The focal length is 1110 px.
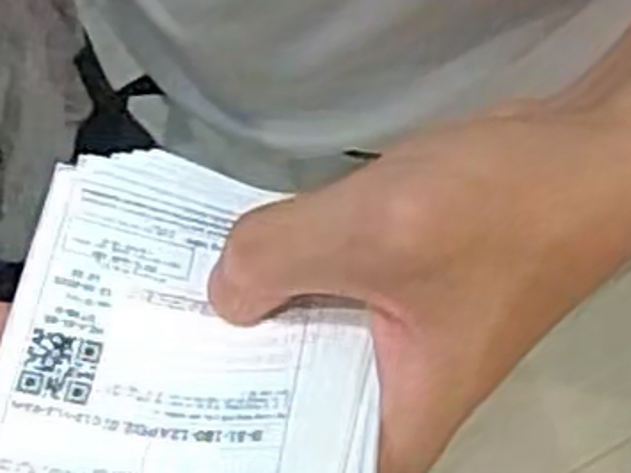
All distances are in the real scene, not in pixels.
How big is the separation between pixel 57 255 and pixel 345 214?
79mm

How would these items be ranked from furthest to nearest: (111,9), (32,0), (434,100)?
1. (32,0)
2. (111,9)
3. (434,100)

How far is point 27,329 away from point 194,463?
52mm

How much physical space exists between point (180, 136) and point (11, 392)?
0.37 meters

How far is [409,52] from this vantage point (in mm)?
398

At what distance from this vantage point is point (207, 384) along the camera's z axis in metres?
0.27

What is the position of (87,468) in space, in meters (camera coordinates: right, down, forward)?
(-0.052, 0.053, 0.259)

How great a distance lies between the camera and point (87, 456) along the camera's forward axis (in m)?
0.26

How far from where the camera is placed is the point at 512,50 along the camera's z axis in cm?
38.7

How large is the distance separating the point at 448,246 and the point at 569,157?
0.04 meters

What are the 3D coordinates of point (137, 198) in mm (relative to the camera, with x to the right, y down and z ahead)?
(-46, -10, 294)

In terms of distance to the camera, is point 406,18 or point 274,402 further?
point 406,18

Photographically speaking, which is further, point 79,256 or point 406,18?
point 406,18

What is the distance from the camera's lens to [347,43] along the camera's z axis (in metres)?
0.40

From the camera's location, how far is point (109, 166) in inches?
11.64

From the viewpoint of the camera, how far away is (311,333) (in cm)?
27.2

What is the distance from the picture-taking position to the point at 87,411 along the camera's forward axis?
266 millimetres

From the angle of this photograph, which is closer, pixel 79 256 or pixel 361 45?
pixel 79 256

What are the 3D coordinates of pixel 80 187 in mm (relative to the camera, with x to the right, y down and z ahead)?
(-60, -12, 290)

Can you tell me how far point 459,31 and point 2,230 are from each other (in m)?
0.96

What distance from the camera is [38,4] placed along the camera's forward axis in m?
1.27

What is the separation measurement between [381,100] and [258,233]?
18.3 cm

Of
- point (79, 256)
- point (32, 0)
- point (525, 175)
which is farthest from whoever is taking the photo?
point (32, 0)
